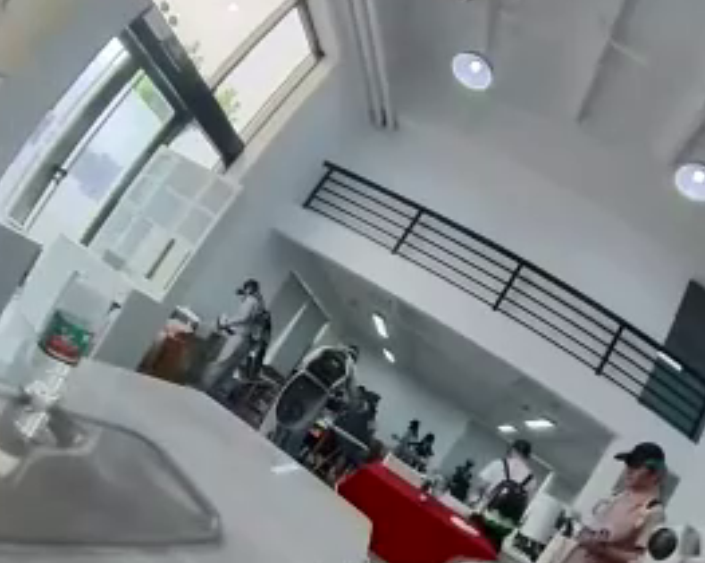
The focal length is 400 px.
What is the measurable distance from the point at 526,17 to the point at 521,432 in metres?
5.899

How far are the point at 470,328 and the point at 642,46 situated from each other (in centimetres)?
396.9

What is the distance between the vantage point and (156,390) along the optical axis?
0.846 metres

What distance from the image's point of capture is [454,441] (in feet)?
20.215

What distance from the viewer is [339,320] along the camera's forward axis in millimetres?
6970

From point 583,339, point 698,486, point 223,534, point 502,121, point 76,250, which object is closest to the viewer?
point 223,534

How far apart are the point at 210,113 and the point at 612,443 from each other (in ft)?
19.249

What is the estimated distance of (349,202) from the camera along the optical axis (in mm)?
5778

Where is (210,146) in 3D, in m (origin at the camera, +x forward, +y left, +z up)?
(4.473, 1.577, 1.578)

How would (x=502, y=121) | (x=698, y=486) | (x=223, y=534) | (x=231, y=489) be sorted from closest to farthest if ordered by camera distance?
(x=223, y=534) → (x=231, y=489) → (x=698, y=486) → (x=502, y=121)

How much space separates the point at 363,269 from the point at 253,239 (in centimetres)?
147.5

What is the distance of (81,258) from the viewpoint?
273.8cm

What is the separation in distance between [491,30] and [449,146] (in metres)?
1.678

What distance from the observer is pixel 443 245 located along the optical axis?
5398 mm

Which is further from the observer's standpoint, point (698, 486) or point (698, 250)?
point (698, 250)

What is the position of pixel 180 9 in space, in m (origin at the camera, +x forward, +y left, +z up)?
(3.372, 1.514, 2.587)

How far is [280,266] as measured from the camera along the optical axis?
6.089 metres

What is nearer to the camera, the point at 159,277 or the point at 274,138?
the point at 159,277

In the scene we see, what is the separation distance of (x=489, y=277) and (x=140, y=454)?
5.097m

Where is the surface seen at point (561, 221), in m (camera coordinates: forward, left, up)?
(5.273, -2.803, 0.886)

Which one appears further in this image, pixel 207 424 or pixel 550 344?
pixel 550 344

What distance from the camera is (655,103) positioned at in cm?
450.6

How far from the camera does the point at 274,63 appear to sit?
15.775 feet
